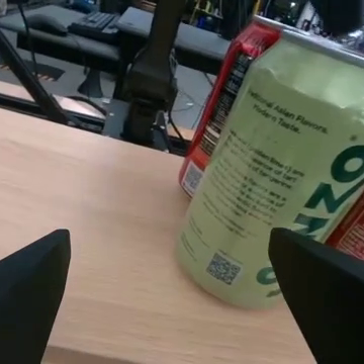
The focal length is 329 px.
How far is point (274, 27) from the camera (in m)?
0.172
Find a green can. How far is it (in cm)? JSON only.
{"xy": [297, 172], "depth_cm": 13.1}
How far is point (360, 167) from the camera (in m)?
0.129
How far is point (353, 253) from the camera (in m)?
0.161
